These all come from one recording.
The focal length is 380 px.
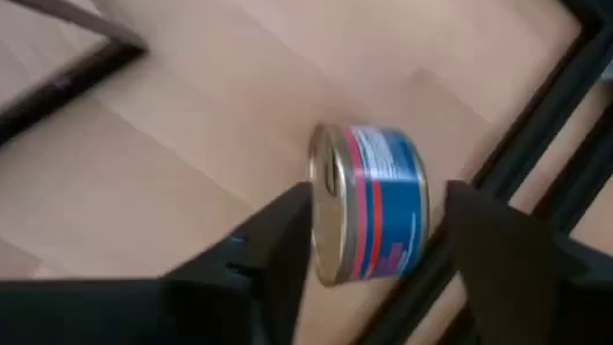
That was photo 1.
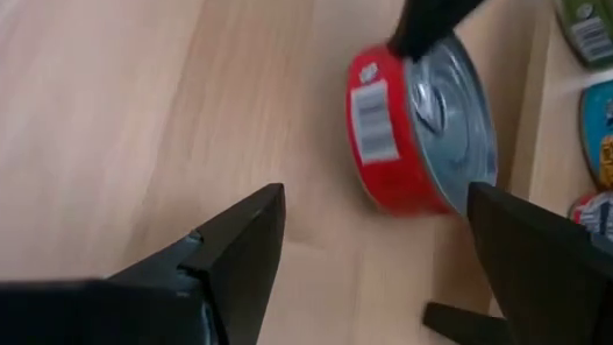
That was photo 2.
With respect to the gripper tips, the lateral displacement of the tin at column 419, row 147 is 17 mm to the right.
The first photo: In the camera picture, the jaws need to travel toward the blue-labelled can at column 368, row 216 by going down.
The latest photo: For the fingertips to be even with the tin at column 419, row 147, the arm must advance 33 mm.
